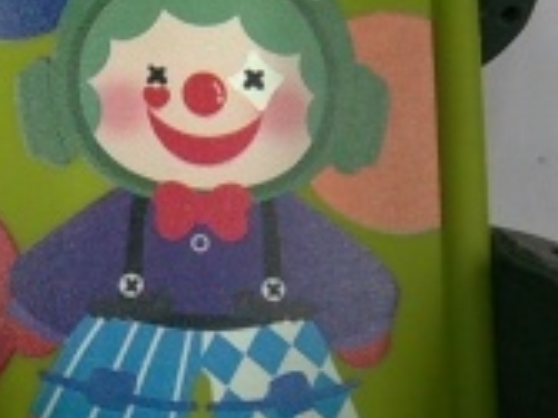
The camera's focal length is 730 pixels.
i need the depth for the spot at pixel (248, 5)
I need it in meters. approximately 0.090 meters
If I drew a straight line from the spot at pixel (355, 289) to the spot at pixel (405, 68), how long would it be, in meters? approximately 0.028 meters
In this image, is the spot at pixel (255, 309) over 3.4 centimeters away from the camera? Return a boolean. true
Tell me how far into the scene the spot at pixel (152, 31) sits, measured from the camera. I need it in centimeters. approximately 8.7 centimeters
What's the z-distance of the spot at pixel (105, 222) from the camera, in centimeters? approximately 8.1 centimeters
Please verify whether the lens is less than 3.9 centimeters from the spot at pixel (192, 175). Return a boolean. false
